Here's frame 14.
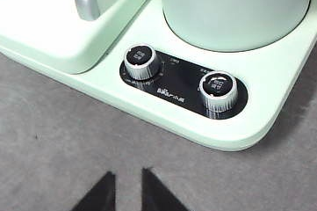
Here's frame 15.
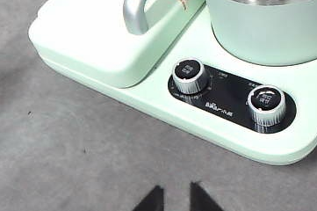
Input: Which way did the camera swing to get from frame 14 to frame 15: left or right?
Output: left
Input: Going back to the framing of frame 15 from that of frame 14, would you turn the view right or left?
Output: left
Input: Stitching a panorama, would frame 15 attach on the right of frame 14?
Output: no
